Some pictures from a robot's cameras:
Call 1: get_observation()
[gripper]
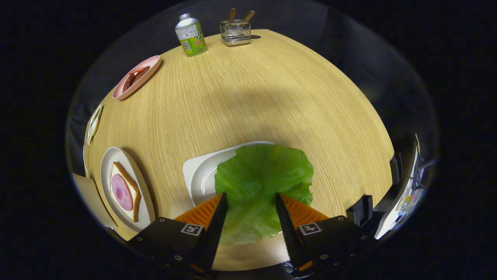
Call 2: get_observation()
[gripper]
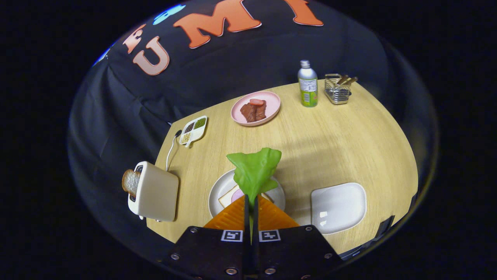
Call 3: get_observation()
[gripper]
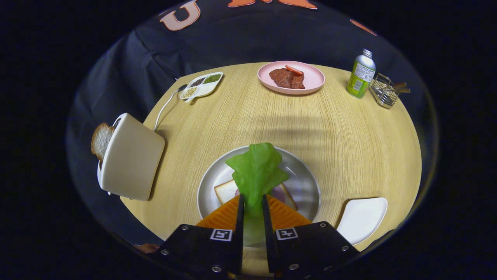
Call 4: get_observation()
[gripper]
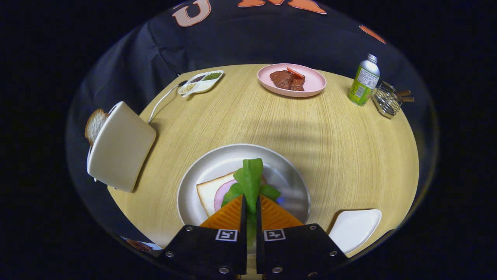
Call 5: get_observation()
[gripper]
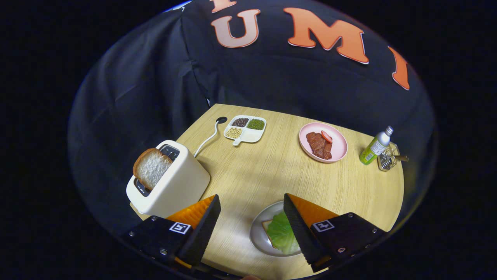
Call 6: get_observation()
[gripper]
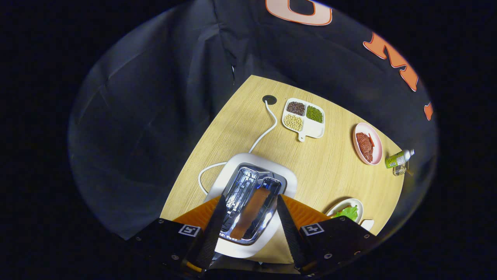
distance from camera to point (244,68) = 65.4 cm.
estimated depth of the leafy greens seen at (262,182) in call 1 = 13.4 cm.
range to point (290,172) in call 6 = 19.2 cm.
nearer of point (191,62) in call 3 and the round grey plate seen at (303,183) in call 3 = The round grey plate seen at (303,183) in call 3.
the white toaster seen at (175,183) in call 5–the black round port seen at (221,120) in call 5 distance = 44.2 cm.
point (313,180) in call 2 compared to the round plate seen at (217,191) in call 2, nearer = Point (313,180) in call 2.
